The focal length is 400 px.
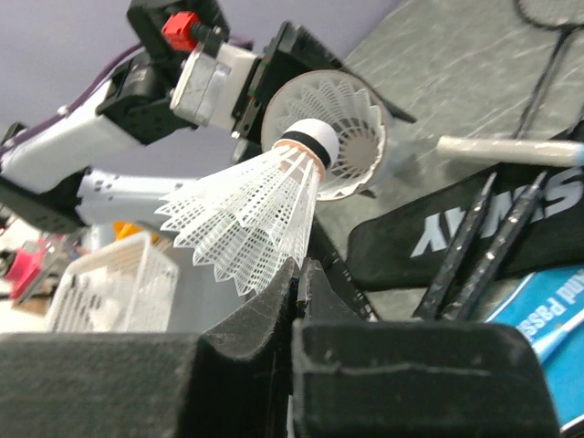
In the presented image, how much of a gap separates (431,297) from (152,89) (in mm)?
355

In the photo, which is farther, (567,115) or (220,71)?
(567,115)

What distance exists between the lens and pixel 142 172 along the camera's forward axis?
82.2 cm

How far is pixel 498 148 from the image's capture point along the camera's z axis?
0.437 metres

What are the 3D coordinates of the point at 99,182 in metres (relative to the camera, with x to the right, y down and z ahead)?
(-0.257, -0.048, 0.548)

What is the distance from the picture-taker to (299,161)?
171mm

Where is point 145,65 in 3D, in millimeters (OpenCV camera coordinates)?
(-137, -144, 379)

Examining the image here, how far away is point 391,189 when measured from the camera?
56.8 centimetres

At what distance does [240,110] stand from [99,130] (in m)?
0.189

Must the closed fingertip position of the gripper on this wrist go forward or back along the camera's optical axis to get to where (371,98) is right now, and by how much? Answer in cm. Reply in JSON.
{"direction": "forward", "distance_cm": 4.0}

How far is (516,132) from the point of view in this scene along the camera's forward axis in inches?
18.40

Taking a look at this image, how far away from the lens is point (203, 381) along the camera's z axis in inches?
1.43

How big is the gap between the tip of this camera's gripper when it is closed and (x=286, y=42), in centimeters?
19.7

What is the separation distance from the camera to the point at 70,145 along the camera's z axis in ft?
1.449

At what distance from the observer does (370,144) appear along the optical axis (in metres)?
0.200

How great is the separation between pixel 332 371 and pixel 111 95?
0.428 m

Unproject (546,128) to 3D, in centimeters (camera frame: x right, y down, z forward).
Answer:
(30.5, -10.9, 45.1)

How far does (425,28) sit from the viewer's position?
665 millimetres

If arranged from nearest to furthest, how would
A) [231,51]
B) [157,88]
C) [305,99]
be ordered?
1. [305,99]
2. [231,51]
3. [157,88]

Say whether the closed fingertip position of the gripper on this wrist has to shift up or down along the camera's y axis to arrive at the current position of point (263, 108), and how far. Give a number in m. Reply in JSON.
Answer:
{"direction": "up", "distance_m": 0.104}

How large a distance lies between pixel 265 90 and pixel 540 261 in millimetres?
313

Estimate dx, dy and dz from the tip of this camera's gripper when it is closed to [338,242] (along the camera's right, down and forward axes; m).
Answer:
(0.066, 0.017, 0.441)

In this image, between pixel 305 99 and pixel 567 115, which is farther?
pixel 567 115

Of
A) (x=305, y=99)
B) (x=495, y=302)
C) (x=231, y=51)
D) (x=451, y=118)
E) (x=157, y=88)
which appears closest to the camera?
(x=305, y=99)

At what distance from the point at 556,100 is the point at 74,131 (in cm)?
55.0

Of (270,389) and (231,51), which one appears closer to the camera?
(270,389)

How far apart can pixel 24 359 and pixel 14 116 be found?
836 millimetres
